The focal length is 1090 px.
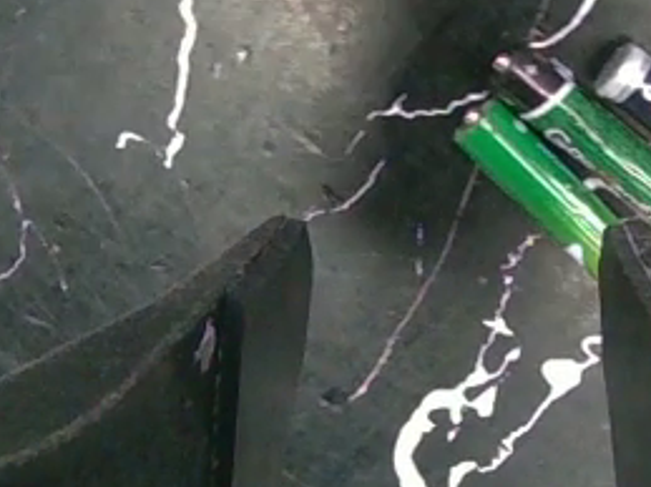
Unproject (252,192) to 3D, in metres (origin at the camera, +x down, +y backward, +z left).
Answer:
(-0.009, -0.195, 0.012)

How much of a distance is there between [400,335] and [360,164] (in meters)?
0.03

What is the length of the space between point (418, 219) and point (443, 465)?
5.1 cm

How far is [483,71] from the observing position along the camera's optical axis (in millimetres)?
178

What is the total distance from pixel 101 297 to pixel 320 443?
49 millimetres

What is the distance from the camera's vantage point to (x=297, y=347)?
14.6 cm

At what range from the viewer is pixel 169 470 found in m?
0.09

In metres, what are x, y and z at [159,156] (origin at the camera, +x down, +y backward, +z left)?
(-0.015, -0.196, 0.028)

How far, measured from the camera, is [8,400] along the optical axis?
0.09 meters

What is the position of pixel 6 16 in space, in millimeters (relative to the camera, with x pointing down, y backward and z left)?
(-39, -190, 53)

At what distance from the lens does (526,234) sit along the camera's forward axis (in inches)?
7.44

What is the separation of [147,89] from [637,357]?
0.11 meters

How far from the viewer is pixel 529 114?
171 mm

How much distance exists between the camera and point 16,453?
0.241ft

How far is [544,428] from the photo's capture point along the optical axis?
20.5cm

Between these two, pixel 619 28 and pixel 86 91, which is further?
pixel 86 91

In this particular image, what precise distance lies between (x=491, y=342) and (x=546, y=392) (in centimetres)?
1.5

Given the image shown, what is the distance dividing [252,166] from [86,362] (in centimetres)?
9.8

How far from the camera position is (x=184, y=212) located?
200 millimetres
